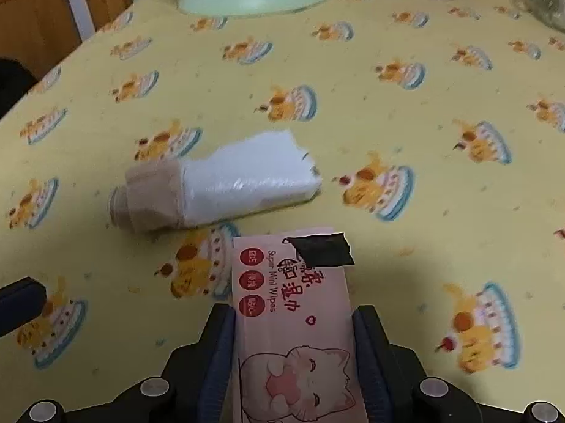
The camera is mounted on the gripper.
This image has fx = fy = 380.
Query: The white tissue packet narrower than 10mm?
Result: nope
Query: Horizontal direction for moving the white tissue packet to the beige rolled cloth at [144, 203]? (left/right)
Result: left
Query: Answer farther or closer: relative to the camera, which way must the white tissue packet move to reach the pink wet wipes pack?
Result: closer
